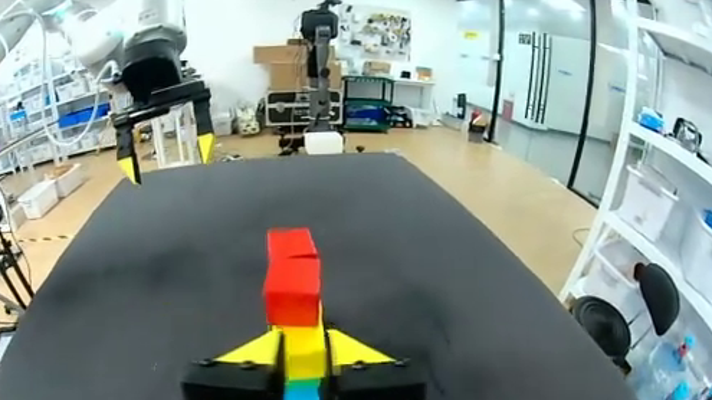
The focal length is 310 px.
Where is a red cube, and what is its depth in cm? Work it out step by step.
Position in the image: (292, 291)
Opposite edges: (263, 292), (320, 292)
Span in pixels = 320 − 263 = 57 px
Physical span ≈ 3.0 cm
Distance from the camera = focal length × physical span ÷ span in pixels = 310 × 3.0 ÷ 57 = 16.3 cm
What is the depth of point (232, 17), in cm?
333.2
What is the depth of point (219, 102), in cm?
387.0
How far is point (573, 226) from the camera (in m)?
1.855
